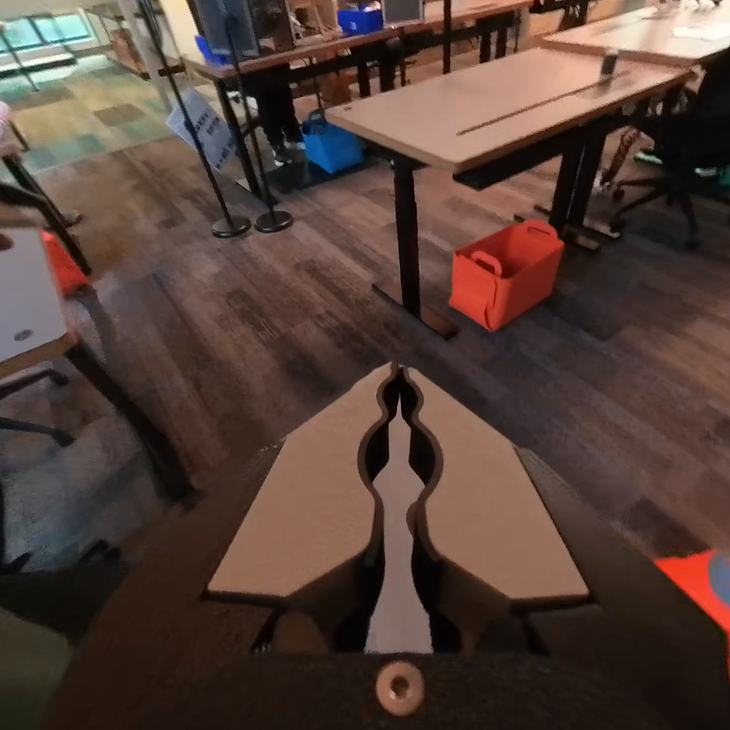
The estimated depth of the point at <365, 271> from the camera is 2.3 m.
The straight-line distance between the point at <143, 264> and the point at <696, 37> is 3.0 m.
The real-world distance between the point at <365, 271> and the point at <575, 16> is approximately 3.8 m.
The 3D distance between the point at <192, 308> and the point at <32, 16> comes to 3.1 m.
Seen from the camera, the point at <192, 308> lies further off than the point at <417, 419> by about 2.1 m.
The distance between the lens and the point at <575, 16> is 4.0 m.
By my estimate, the point at <32, 16> is 3.6 m from the camera.
